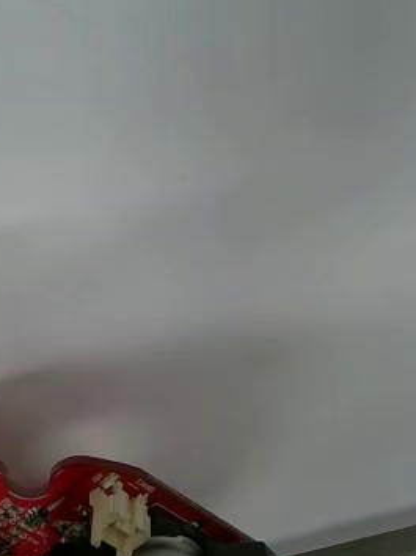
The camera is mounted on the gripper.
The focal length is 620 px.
What depth would a depth sensor at the camera report for the point at (29, 62) (m)? Leave out the unit.
0.091

Compute the norm of the vector from the point at (29, 62) to the point at (127, 351). In m, please. Leave out the unit.
0.057

camera to the point at (127, 351) distance pls
In m, please. Leave out the unit.
0.121

what depth is the point at (153, 335) at
In m, please. Leave out the unit.
0.120

